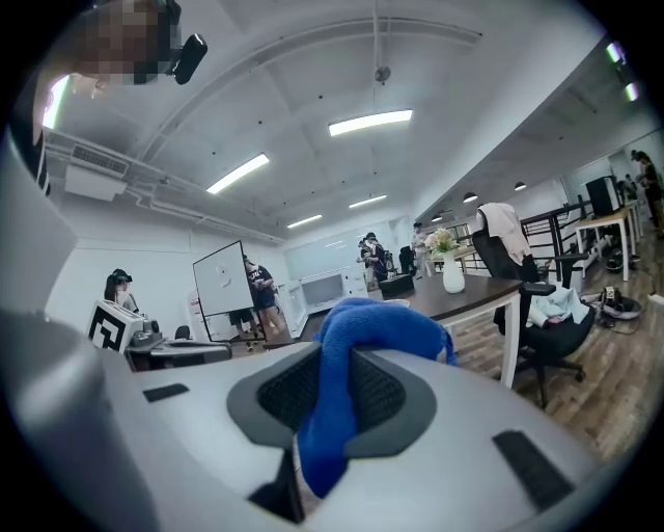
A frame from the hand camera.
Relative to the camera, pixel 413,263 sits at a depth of 4.24 metres.
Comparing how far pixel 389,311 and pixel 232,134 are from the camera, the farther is pixel 232,134.
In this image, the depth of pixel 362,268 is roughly 1.05 metres.
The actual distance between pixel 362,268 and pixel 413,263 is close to 3.83 metres.
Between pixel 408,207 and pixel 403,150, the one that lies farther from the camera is pixel 408,207.
